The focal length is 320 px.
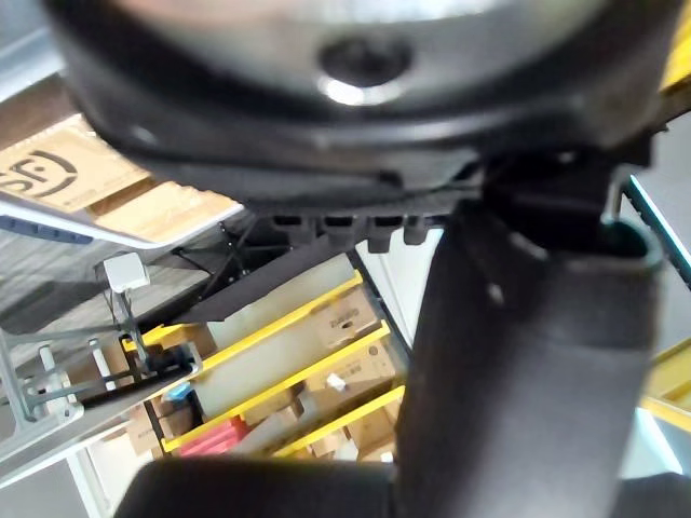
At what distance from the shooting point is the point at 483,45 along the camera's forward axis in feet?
0.145

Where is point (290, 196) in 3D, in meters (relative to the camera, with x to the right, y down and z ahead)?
(-0.014, -0.016, 0.064)

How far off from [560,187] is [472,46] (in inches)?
1.00

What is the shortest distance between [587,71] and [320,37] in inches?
1.52

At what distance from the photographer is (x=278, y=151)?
0.174 ft

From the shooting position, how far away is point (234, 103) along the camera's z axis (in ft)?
0.158

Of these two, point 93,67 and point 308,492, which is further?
point 308,492

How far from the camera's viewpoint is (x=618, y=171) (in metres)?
0.054

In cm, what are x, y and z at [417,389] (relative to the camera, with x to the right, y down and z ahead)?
(1.1, 2.2, 6.4)

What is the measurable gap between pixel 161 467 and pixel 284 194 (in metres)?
0.088

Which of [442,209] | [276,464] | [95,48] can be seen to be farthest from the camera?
[276,464]

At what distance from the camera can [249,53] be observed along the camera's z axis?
1.76 inches

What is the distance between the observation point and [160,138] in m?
0.052

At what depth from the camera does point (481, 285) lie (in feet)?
0.175

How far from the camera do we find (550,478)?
4.9cm

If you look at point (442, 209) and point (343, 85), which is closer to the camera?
point (343, 85)

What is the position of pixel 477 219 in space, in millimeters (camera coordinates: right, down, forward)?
(20, -10, 55)

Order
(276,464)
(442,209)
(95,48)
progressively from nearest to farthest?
(95,48) → (442,209) → (276,464)

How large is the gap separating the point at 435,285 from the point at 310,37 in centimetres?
4.5

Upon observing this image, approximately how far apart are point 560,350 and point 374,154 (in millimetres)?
41

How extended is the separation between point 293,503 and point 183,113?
8.4 centimetres

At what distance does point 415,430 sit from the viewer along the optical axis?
61mm

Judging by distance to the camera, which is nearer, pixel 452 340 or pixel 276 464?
pixel 452 340
